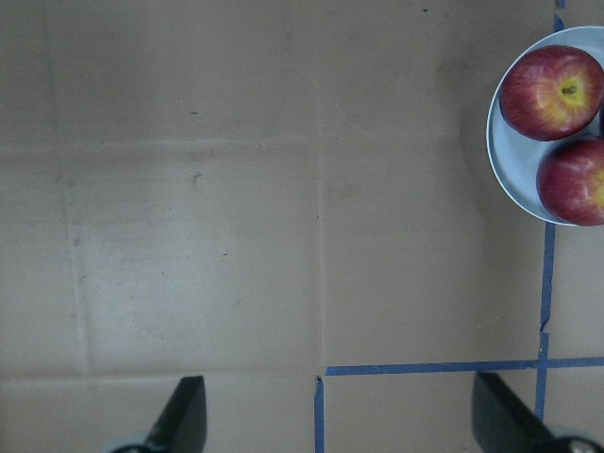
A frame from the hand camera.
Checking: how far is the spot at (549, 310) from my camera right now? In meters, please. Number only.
0.449
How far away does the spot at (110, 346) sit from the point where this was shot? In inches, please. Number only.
17.7
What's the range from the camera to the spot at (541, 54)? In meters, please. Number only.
0.356
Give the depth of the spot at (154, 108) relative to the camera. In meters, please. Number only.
0.417
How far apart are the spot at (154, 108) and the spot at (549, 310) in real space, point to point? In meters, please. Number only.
0.444
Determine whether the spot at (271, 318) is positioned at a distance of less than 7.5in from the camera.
No
